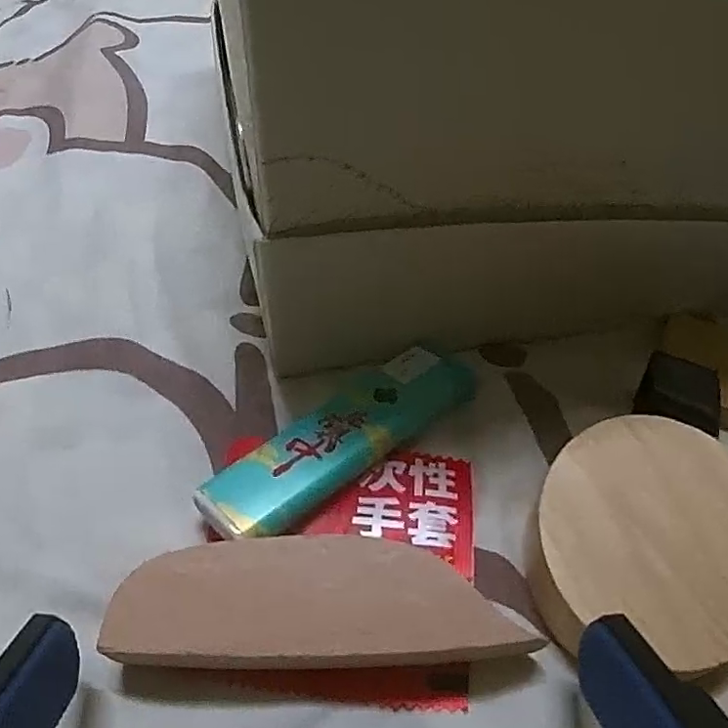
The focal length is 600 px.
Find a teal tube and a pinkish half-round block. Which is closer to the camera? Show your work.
Teal tube: pixel (337, 444), depth ≈ 14.3 cm
Pinkish half-round block: pixel (317, 610), depth ≈ 10.7 cm
Comparison: 10.7 < 14.3
Closer to the camera: pinkish half-round block
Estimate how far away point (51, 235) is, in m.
0.213
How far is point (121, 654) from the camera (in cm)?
10.7
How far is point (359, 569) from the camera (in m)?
0.111
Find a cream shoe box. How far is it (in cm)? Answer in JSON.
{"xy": [573, 131], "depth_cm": 11.7}
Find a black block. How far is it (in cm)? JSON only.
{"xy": [680, 385], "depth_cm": 13.7}
